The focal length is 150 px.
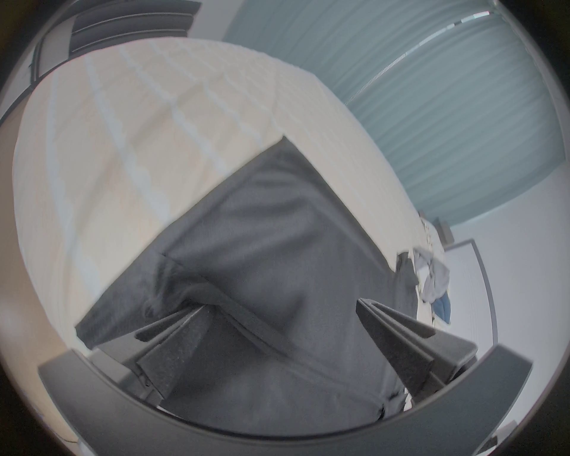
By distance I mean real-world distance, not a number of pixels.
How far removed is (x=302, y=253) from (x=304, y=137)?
0.239 metres

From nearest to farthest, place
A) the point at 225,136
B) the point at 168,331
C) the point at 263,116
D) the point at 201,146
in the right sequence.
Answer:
1. the point at 168,331
2. the point at 201,146
3. the point at 225,136
4. the point at 263,116

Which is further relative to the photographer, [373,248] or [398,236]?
[398,236]

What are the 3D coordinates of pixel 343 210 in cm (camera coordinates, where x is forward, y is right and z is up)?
(24.4, 9.8, 3.0)

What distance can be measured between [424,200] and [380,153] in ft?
3.107

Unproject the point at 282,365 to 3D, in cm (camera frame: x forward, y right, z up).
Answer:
(11.0, -0.1, -12.5)

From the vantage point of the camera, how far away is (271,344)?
114 millimetres

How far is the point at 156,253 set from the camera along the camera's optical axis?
93mm

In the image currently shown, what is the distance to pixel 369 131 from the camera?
112.0cm

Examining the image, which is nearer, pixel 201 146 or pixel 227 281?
pixel 227 281

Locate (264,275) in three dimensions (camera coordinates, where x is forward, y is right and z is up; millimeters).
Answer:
(134, -17, -43)

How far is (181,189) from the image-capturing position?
0.121 metres

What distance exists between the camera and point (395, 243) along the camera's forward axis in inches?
15.44

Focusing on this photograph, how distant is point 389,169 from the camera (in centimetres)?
81.3

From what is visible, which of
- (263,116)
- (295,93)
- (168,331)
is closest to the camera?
(168,331)

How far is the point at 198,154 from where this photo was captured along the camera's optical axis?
14.1 centimetres

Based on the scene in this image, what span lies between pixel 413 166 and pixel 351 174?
1.352m

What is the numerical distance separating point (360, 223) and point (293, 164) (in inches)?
7.02

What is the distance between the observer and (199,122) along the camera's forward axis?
0.152 m

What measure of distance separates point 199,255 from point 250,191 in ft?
0.270

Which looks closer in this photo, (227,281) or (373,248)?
(227,281)

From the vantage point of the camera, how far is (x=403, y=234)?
48.8 centimetres

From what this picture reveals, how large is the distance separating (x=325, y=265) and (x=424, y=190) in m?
1.747
